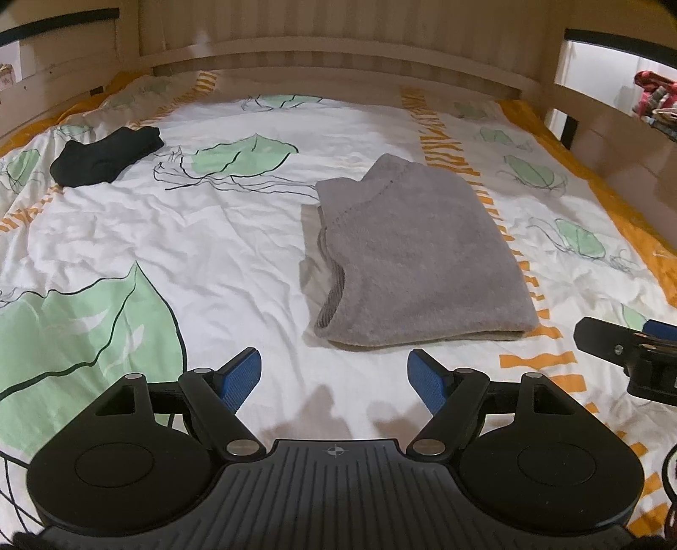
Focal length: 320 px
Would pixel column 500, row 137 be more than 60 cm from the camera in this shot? yes
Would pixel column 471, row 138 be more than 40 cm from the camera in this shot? yes
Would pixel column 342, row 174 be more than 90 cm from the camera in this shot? no
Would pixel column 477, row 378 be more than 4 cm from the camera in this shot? yes
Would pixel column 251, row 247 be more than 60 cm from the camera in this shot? no
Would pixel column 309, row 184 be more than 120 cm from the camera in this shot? no
